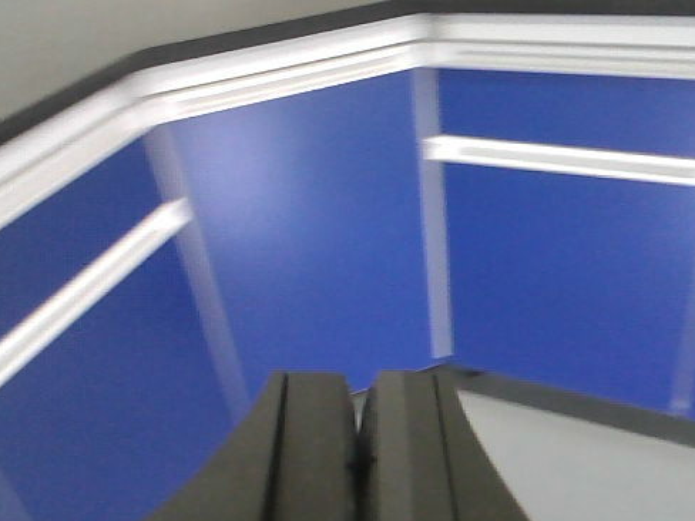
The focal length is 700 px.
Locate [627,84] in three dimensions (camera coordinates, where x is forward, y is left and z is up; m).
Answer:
(0.855, -0.344, 0.217)

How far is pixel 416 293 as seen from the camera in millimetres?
1185

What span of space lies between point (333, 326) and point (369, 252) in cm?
14.0

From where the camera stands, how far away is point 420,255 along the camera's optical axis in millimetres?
1151

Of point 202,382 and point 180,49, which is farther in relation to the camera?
point 202,382

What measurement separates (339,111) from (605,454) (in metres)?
0.819

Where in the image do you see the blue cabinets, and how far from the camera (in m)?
[312,231], 1.029 m

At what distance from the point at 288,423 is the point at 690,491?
1.316m

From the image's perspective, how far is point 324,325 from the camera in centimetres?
113.4

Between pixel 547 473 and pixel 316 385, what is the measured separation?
1.267 m

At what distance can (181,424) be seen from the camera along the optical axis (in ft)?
3.406

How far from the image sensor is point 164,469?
1.016 m

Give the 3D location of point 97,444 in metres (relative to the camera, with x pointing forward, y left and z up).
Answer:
(0.888, 0.308, -0.227)

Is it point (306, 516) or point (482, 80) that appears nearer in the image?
point (306, 516)

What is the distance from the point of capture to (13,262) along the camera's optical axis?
0.719m

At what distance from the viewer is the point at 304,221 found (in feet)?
3.329

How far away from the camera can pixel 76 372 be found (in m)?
0.835

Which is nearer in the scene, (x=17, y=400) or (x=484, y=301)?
(x=17, y=400)
